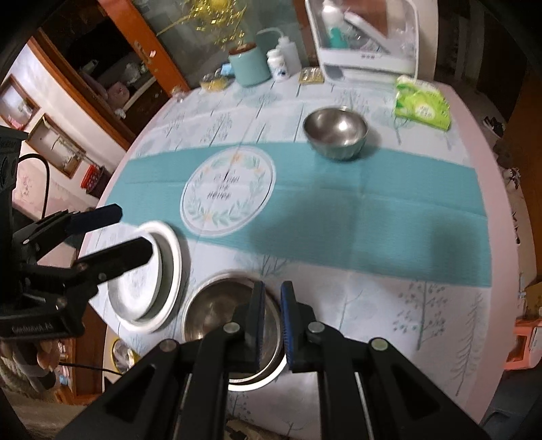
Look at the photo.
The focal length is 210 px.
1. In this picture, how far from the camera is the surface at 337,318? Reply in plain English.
23.8 centimetres from the camera.
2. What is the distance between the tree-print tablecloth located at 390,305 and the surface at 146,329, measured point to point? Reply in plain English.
Just about 38.4 centimetres.
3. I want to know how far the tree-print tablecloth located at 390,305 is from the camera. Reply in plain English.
Somewhere near 22.3 centimetres.
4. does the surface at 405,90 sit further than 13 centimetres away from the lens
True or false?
True.
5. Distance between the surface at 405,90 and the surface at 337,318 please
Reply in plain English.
About 44.9 centimetres, straight-line.
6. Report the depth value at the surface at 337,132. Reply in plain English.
Estimated at 31.7 centimetres.
